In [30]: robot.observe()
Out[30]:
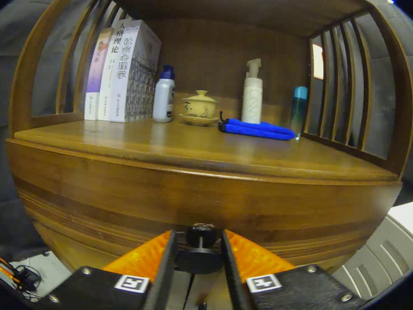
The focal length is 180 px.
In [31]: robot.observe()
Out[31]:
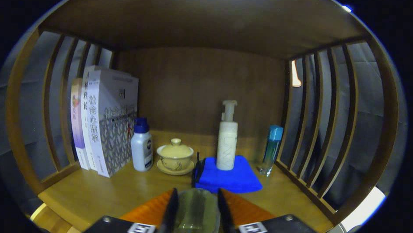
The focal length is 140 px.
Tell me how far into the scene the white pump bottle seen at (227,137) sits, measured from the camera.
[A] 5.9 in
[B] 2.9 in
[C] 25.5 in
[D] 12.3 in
[D]
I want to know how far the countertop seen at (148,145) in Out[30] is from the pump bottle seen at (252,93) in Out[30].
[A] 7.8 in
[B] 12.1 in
[B]
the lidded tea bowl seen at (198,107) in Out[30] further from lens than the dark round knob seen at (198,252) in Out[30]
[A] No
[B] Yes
[B]
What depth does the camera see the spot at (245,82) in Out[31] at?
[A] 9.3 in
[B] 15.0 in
[B]
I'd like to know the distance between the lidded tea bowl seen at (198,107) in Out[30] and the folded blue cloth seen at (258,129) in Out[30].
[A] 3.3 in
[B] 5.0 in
[B]
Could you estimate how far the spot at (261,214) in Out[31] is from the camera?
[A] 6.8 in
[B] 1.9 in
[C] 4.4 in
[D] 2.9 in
[D]
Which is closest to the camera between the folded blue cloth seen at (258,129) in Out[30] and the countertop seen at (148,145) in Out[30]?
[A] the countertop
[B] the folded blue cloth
[A]
